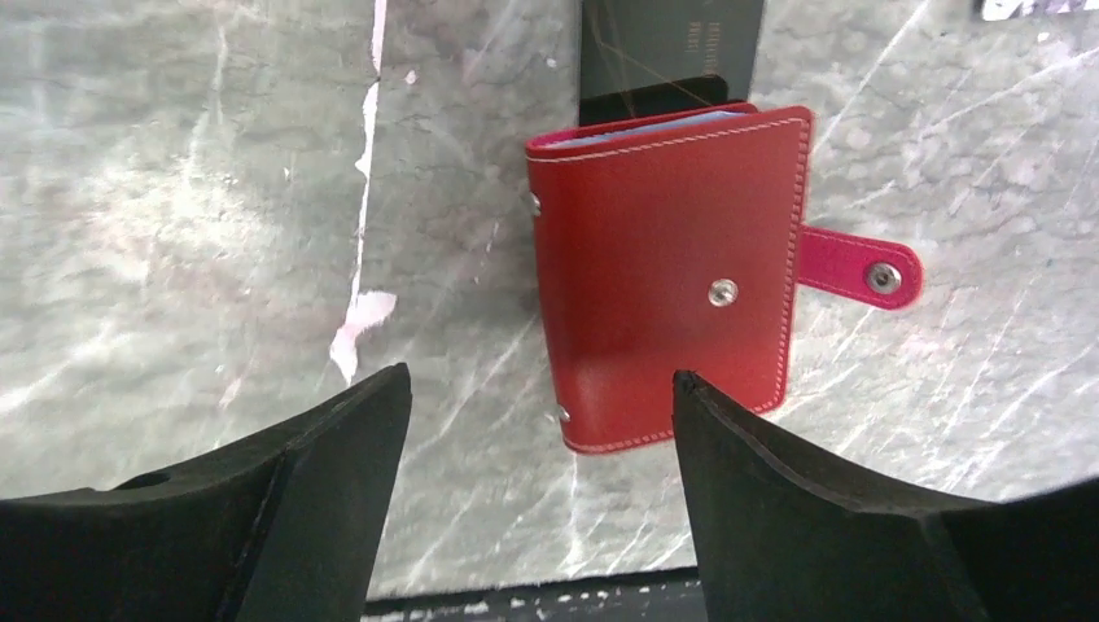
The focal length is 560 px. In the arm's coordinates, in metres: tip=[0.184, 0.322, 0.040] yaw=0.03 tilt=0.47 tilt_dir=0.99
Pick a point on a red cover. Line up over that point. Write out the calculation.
Red cover: pixel (677, 246)
Where the gripper would land: (511, 316)
Gap right in the picture: about 0.044 m
Gap up in the picture: about 0.028 m
Picture right, in the arm's axes = (cos(yaw), sin(yaw)) = (cos(0.03), sin(0.03)) = (1.000, 0.030)
Picture up, in the arm's axes = (-sin(yaw), cos(yaw)) = (-0.030, 1.000)
Move = gap right * picture right + gap up * picture up = 0.044 * (1.000, 0.030) + 0.028 * (-0.030, 1.000) = (0.043, 0.029) m
New position = tip + move = (0.184, 0.322) + (0.043, 0.029) = (0.227, 0.351) m
Length of the move = sqrt(0.043^2 + 0.029^2) = 0.052 m
Already lined up (within 0.02 m)? 0.052 >= 0.02, so no
